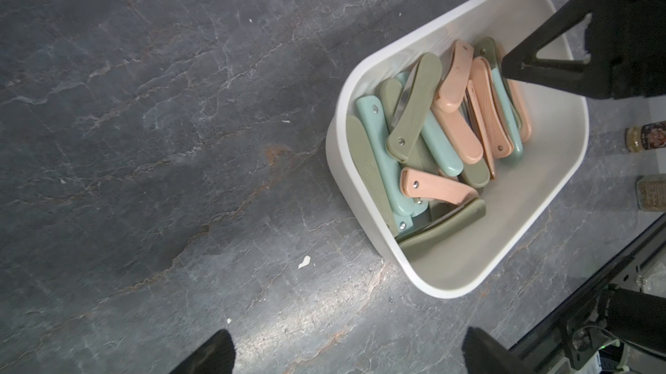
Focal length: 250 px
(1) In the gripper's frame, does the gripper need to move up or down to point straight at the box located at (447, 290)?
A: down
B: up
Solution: A: down
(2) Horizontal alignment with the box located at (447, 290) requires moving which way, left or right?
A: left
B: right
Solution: B: right
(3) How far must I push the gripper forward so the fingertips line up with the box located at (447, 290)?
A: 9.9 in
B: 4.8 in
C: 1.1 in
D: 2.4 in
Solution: D: 2.4 in
